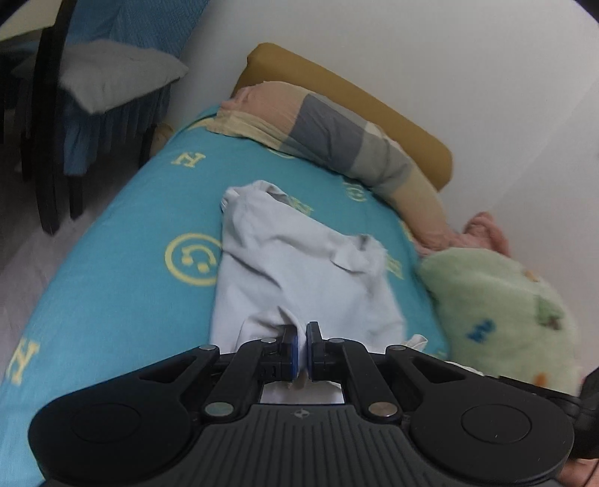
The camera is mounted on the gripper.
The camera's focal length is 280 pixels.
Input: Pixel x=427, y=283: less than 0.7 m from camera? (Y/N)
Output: Y.
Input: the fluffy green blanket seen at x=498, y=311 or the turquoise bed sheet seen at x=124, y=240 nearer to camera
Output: The turquoise bed sheet.
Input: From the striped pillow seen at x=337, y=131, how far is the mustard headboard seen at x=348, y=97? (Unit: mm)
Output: 314 mm.
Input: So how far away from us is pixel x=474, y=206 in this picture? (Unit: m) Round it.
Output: 1.02 m.
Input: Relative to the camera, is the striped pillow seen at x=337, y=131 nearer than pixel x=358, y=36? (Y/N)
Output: Y.
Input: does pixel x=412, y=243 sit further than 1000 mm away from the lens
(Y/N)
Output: N.
